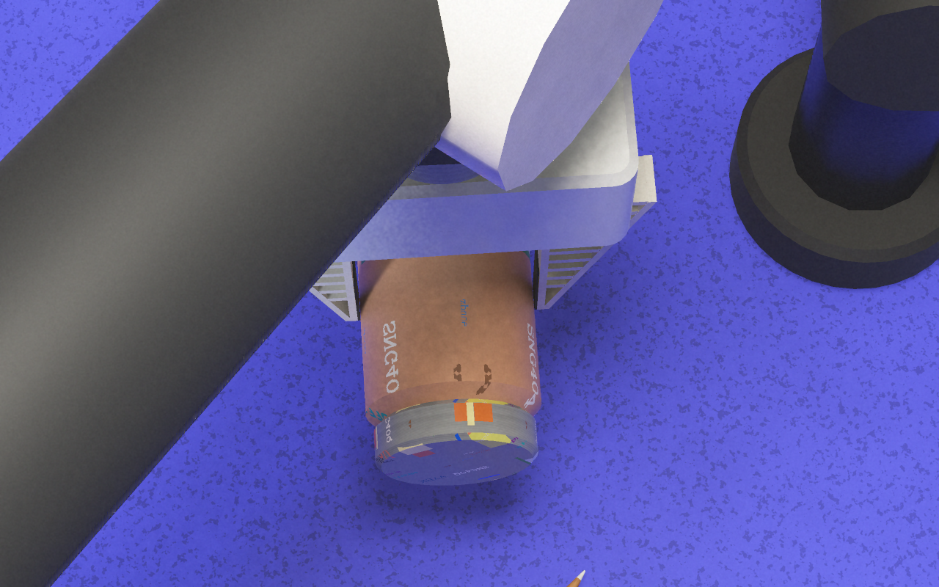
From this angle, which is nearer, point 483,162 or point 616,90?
point 483,162

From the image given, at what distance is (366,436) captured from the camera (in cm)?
104.2

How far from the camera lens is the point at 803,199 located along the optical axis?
41.34 inches

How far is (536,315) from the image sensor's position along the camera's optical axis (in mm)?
1065

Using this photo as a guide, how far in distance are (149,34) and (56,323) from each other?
0.279 feet

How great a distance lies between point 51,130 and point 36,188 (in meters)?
0.02

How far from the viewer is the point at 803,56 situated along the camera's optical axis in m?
1.08

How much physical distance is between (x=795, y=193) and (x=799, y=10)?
0.372 feet

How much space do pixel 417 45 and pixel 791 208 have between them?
461mm

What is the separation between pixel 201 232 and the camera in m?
0.57

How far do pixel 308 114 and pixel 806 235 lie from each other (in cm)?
48.7

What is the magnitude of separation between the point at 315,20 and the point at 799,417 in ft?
1.63

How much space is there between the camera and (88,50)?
1.11 meters

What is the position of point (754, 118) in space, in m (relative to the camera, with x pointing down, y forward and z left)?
(-0.073, 1.065, -0.120)

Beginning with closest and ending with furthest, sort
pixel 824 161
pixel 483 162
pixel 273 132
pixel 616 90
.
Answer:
pixel 273 132
pixel 483 162
pixel 616 90
pixel 824 161

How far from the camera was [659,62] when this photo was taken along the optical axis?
1.11m

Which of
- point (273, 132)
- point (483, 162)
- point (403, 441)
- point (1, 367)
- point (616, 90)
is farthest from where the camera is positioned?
point (403, 441)

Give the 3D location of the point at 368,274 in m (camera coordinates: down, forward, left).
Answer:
(-0.007, 0.912, 0.036)

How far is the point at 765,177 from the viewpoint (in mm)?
1054

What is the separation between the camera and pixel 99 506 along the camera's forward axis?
563mm

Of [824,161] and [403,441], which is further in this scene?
[824,161]

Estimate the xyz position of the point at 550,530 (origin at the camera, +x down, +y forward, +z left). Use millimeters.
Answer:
(96, 1027, -33)

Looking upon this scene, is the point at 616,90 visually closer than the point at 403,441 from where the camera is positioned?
Yes
